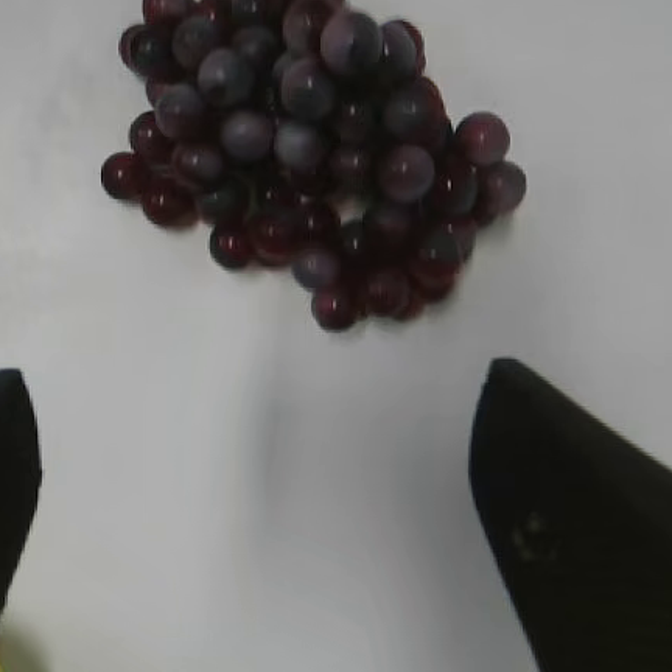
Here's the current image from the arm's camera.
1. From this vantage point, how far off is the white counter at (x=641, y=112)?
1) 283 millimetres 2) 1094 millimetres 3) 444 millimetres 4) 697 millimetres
1)
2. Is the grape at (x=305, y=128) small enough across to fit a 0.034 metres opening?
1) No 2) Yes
2)
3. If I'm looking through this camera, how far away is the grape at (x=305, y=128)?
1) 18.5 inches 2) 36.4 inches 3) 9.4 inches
3)
